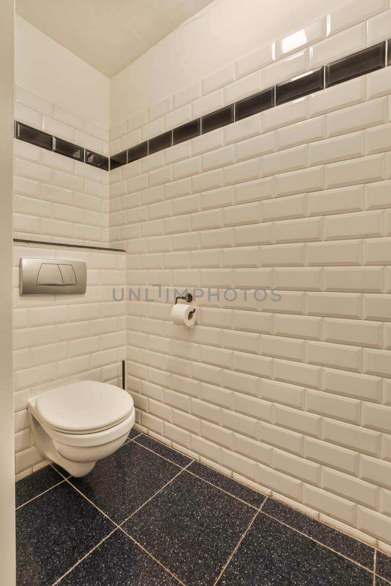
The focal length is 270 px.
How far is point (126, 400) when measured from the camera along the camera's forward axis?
140cm

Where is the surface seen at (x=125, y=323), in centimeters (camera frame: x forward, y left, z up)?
(200, 52, -23)

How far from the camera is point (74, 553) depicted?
3.42ft

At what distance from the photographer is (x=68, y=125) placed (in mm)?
1811

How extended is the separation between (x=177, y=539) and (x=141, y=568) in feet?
0.55

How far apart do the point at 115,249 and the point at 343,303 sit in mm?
1465

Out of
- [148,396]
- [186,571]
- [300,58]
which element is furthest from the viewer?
[148,396]

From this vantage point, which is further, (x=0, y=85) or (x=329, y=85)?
(x=329, y=85)

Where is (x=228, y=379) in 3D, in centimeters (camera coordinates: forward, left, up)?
(146, -18, -47)

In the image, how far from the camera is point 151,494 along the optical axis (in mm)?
1335

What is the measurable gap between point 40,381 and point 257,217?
58.5 inches

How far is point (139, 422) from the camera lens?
6.25ft

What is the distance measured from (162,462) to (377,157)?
182 centimetres

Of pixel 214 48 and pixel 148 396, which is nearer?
pixel 214 48

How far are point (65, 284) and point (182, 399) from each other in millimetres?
995

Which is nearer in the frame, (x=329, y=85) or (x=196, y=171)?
(x=329, y=85)

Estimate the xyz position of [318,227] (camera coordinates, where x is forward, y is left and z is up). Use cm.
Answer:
(118, -53, 28)

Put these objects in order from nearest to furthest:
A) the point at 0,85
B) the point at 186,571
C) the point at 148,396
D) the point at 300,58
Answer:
1. the point at 0,85
2. the point at 186,571
3. the point at 300,58
4. the point at 148,396

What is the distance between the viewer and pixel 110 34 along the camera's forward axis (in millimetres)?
1688

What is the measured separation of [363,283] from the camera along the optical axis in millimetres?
1092

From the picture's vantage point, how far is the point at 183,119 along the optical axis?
63.7 inches

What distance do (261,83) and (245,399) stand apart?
1563 mm

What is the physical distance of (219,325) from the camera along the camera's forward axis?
1493mm
